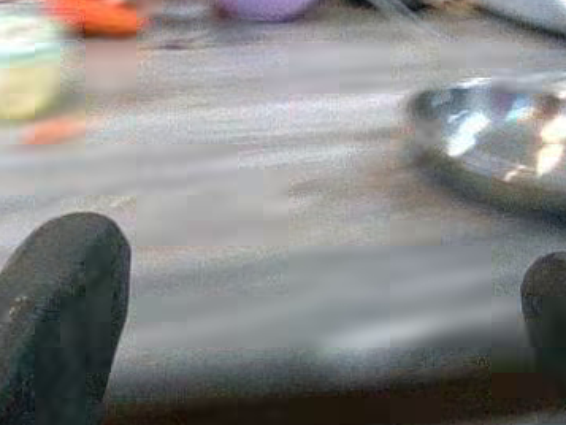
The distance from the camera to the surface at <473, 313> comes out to 25.3 cm.
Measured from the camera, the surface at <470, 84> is 39.0 cm away.
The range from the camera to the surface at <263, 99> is 45.5 cm.
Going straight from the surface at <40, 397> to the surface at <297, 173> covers 29.1 cm.
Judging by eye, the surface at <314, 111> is 43.5 cm from the camera.
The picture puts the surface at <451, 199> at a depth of 33.4 cm.
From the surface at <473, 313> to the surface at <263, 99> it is 25.1 cm.
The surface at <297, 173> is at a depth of 35.4 cm.
